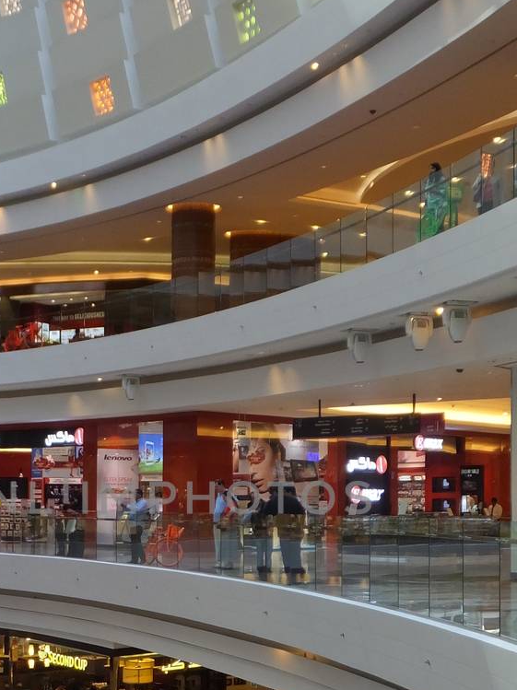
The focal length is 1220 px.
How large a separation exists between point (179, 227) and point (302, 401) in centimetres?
515

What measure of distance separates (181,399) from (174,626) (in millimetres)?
5819

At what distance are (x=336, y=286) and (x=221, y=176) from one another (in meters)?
6.17

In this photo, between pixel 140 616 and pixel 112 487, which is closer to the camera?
pixel 140 616

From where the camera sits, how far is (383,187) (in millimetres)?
28824

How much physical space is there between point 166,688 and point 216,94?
12615mm

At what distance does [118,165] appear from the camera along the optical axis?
26.2 metres

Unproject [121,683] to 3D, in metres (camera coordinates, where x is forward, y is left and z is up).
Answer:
(25.27, 2.91, -7.21)

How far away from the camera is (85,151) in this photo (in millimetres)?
26680

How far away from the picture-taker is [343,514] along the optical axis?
26091 millimetres

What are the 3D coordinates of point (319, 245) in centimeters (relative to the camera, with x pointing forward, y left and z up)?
(1943, -93, 152)

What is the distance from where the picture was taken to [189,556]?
19.4m

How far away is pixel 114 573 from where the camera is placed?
2164 cm

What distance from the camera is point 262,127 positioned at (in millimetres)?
22059

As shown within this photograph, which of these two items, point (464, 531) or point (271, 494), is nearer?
point (464, 531)

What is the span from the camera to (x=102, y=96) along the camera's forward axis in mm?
27095

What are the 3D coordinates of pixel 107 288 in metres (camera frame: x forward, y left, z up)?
(34.52, 4.27, 1.57)

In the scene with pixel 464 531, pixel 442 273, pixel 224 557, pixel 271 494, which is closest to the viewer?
pixel 464 531

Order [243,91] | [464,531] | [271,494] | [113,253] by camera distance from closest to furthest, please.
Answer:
[464,531]
[243,91]
[271,494]
[113,253]

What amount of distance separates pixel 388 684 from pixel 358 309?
5645 millimetres

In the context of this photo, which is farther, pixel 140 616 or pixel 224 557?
pixel 140 616

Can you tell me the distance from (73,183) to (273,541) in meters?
13.3

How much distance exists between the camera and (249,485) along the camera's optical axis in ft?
86.8
